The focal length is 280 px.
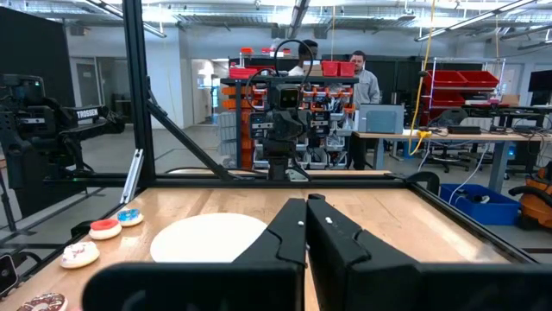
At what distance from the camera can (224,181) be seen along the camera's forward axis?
767 millimetres

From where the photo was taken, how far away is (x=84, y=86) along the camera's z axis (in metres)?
4.585

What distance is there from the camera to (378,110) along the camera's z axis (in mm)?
2169

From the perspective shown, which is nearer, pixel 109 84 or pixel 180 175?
pixel 180 175

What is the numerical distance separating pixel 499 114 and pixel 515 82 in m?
2.672

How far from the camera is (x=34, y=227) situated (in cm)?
221.1

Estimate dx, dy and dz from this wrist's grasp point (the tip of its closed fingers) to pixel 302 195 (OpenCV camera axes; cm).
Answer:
(5.3, 7.9, 59.9)

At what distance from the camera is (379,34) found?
185.89 inches

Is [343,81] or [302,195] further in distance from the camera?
[343,81]

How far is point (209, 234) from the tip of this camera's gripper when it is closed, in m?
0.421

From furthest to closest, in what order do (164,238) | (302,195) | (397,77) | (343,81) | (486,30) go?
(486,30) → (397,77) → (343,81) → (302,195) → (164,238)

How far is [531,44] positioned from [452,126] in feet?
12.687

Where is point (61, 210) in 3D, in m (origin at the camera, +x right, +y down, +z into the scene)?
(-1.946, 0.482, 2.505)

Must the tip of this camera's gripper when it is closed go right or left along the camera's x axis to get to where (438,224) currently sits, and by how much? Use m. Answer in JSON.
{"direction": "right", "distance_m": 0.314}

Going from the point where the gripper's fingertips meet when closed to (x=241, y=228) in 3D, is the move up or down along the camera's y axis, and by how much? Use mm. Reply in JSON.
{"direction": "down", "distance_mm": 111}

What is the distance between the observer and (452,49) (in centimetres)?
480.8

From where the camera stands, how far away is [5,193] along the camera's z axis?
208.4 centimetres

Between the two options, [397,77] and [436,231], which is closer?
[436,231]

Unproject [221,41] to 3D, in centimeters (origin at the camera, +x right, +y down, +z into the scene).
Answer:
(-97.3, -199.2, 485.4)

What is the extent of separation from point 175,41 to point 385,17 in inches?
137.65

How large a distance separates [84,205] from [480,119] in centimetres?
373.0

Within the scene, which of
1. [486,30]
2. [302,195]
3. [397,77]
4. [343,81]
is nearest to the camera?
[302,195]

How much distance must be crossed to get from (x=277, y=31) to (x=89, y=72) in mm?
3220

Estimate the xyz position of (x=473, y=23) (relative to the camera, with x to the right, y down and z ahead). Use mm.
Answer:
(3247, -2203, 4602)

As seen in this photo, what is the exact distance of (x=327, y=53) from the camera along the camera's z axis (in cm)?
483.0

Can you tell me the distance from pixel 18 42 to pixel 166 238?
2673 millimetres

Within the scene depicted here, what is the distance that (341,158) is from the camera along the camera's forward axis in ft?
7.567
